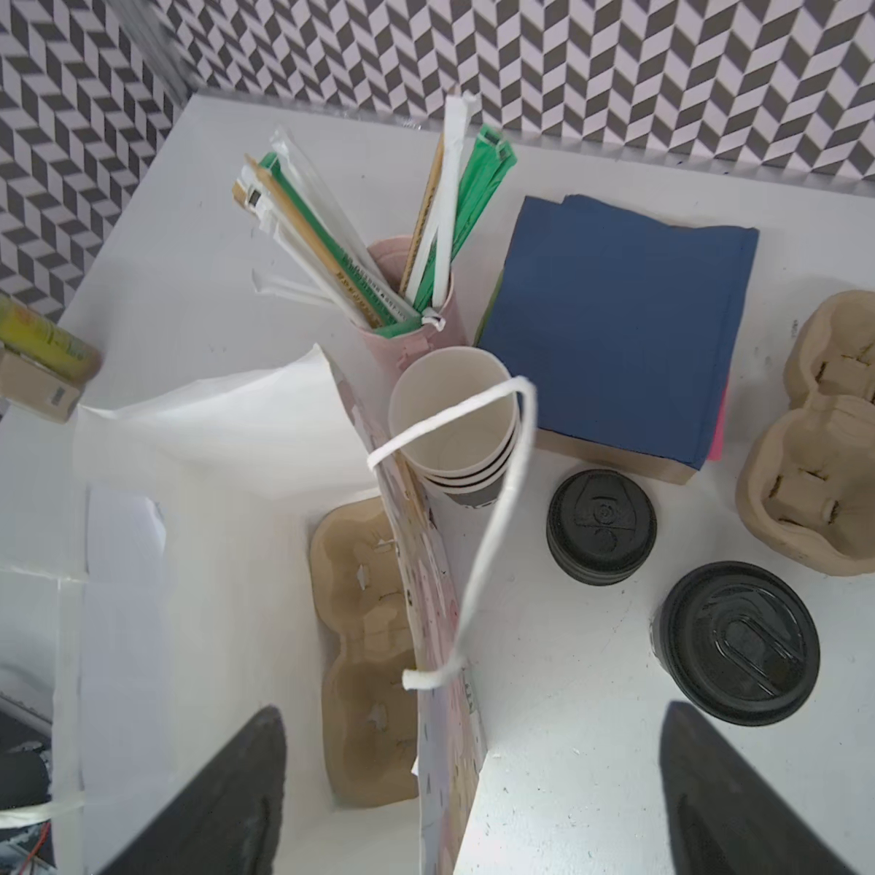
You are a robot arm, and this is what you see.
Query: Facing the lens head-on, would the paper bag at pixel (206, 456) be off to your left or right?
Result: right
Query: Trimming the image upward from its lower edge, which of the pulp carrier at pixel (364, 643) or the straw cup at pixel (410, 257) is the last to be trimmed off?
Result: the straw cup
Query: Scanning the photo bottom row first and moving up, which gets encountered earlier, the pulp carrier at pixel (364, 643) or the straw cup at pixel (410, 257)?
Result: the pulp carrier
